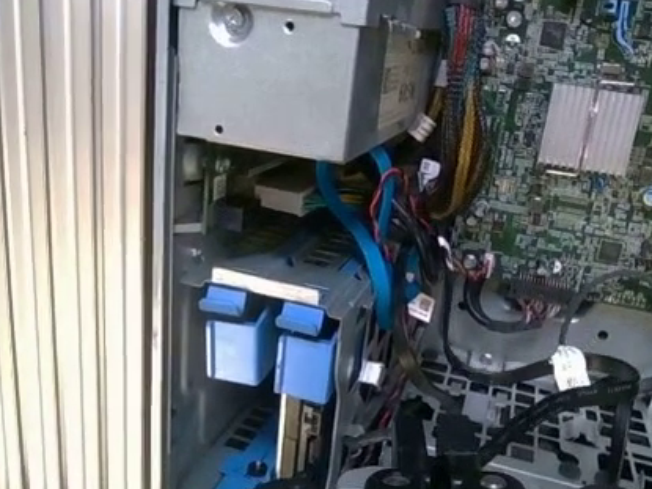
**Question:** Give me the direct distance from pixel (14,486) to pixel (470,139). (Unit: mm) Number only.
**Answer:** 526

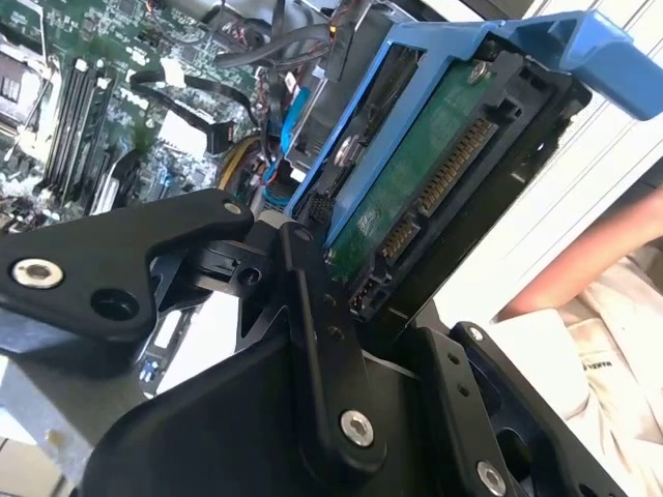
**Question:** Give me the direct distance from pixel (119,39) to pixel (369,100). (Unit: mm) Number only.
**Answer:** 312

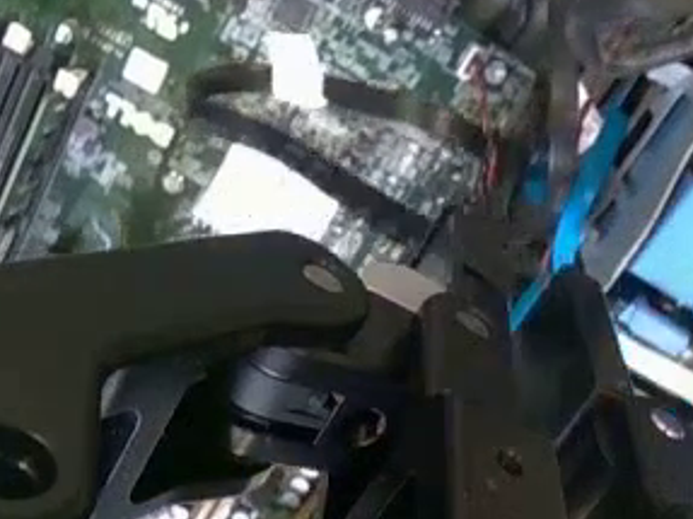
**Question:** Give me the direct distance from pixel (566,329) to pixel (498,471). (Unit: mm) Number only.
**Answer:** 55

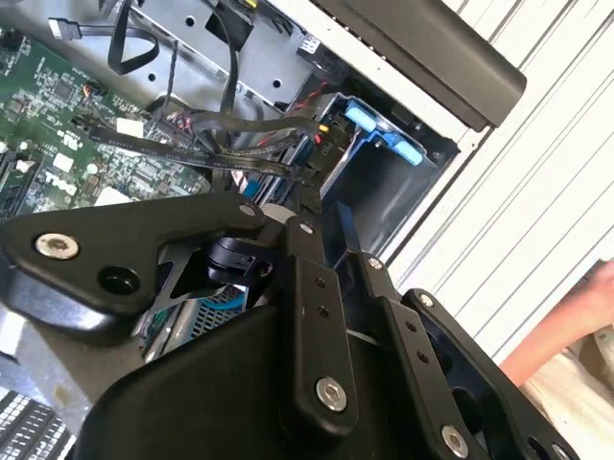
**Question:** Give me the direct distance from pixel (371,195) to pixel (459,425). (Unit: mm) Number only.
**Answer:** 211

